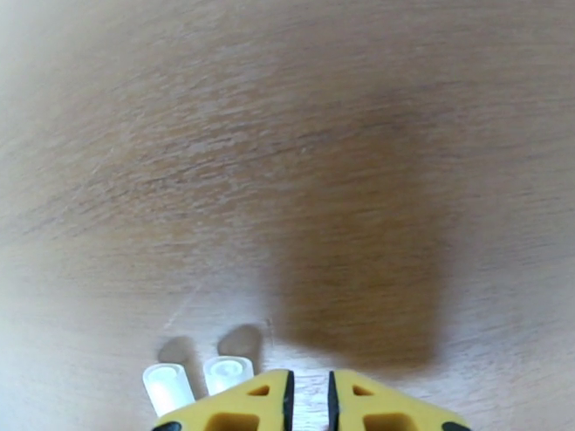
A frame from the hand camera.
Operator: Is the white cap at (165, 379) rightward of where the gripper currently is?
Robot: no
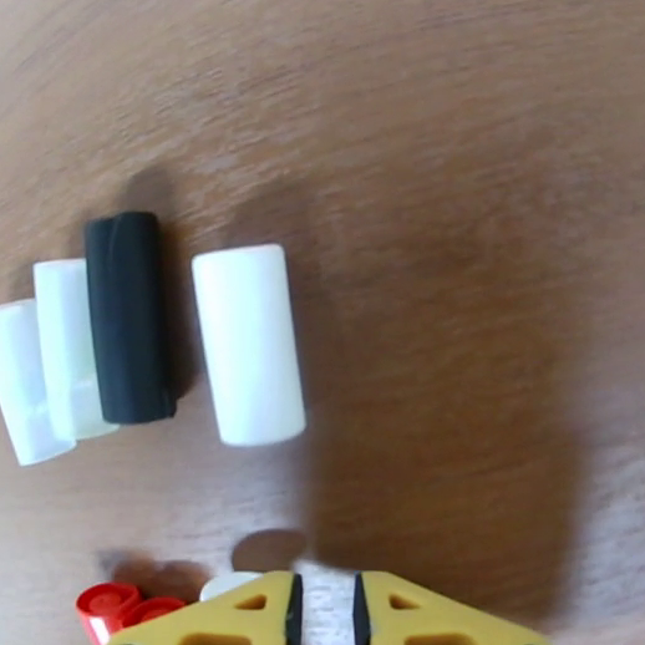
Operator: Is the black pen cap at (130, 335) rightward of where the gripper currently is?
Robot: no
